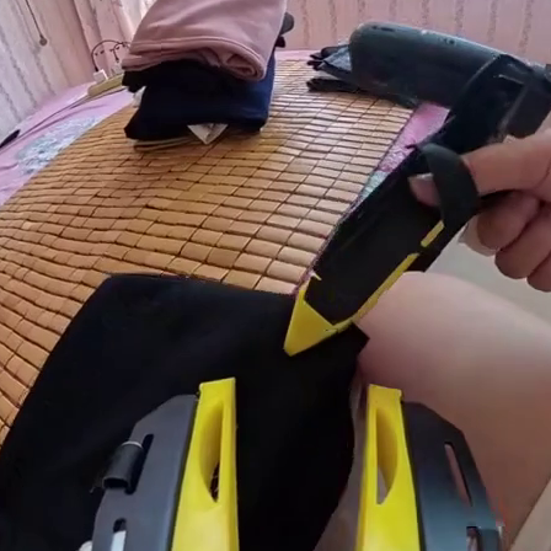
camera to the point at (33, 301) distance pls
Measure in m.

It's roughly 0.425 metres from the lens.

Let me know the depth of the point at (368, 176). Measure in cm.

Roughly 45.2 centimetres from the viewpoint.

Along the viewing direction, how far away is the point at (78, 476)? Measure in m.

Looks like 0.216 metres.

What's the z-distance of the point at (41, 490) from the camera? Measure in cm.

The camera is 21.4 centimetres from the point at (41, 490).

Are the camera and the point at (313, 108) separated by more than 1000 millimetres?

nope

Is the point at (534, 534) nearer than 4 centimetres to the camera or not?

nope

